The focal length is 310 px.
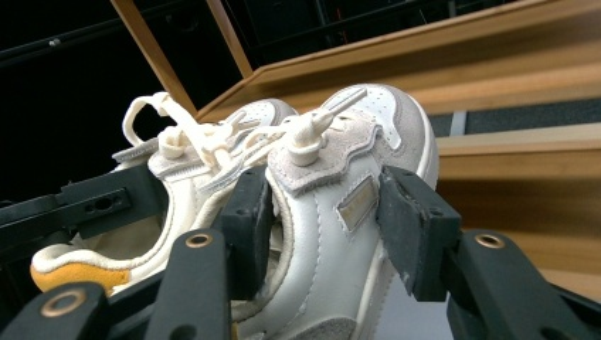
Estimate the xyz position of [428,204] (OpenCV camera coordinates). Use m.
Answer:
(0.031, 0.008, 0.074)

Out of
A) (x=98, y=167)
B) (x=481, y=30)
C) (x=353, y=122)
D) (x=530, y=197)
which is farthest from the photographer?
(x=98, y=167)

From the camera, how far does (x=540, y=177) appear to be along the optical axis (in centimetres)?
35.4

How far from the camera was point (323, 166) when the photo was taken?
0.092 metres

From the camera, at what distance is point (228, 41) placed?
1.500ft

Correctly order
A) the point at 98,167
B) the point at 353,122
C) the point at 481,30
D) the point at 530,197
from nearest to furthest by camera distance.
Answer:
1. the point at 353,122
2. the point at 481,30
3. the point at 530,197
4. the point at 98,167

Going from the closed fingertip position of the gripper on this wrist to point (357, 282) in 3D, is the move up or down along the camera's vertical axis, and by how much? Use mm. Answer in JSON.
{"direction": "down", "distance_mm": 26}

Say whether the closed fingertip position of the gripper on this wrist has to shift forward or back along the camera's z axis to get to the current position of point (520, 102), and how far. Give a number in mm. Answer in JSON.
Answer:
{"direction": "forward", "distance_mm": 70}

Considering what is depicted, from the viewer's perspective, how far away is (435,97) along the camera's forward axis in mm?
205

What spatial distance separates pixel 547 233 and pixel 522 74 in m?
0.183

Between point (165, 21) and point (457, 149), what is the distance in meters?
1.491

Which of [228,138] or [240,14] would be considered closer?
[228,138]

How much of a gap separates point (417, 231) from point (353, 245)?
2.3 cm

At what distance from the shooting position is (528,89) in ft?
0.577

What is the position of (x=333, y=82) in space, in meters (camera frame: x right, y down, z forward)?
(0.035, -0.090, 0.320)

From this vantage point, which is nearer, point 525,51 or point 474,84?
point 474,84

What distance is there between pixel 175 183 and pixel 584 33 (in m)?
0.292

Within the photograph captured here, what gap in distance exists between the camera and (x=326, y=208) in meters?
0.088

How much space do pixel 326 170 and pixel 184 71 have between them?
1663 millimetres

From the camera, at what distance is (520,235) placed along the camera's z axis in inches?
11.94

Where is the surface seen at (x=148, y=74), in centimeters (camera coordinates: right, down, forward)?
(-61.2, -38.5, 123.6)

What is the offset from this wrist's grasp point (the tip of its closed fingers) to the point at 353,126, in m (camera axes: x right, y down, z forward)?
(0.011, -0.023, 0.004)

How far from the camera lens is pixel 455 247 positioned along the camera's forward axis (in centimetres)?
7.0

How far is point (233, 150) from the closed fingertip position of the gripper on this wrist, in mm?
41

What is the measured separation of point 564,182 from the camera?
13.31 inches

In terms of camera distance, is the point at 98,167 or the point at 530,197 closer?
the point at 530,197

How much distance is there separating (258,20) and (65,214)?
1761 mm
